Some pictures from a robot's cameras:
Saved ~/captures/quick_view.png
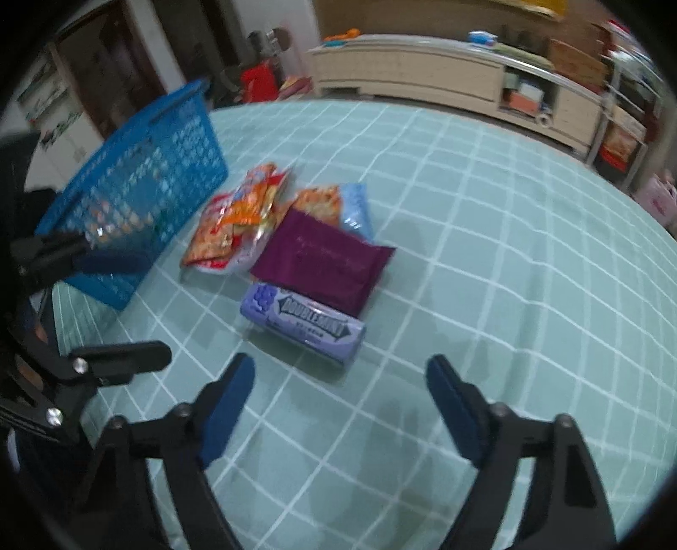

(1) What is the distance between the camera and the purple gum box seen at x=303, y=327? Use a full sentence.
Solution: The depth of the purple gum box seen at x=303, y=327 is 13.7 cm.
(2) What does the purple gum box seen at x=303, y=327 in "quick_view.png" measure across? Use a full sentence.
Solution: The span of the purple gum box seen at x=303, y=327 in "quick_view.png" from edge to edge is 2.6 cm.
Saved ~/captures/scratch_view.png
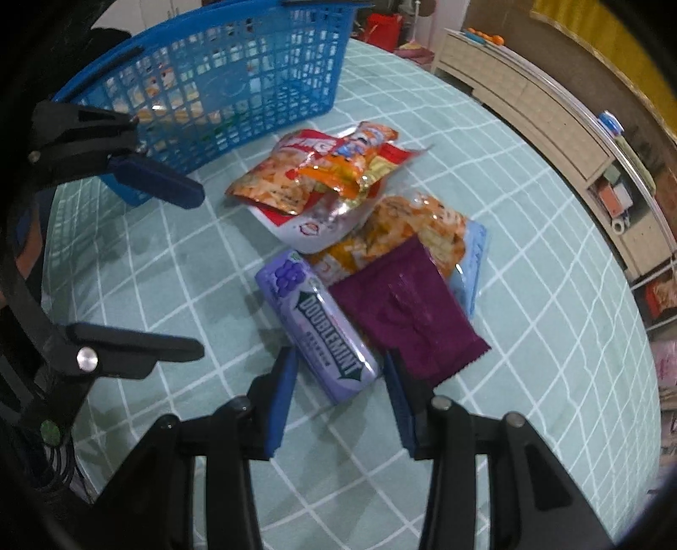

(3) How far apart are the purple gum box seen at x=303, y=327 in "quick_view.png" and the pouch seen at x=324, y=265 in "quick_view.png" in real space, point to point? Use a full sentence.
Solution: Measured point to point, the purple gum box seen at x=303, y=327 in "quick_view.png" and the pouch seen at x=324, y=265 in "quick_view.png" are 3.9 cm apart.
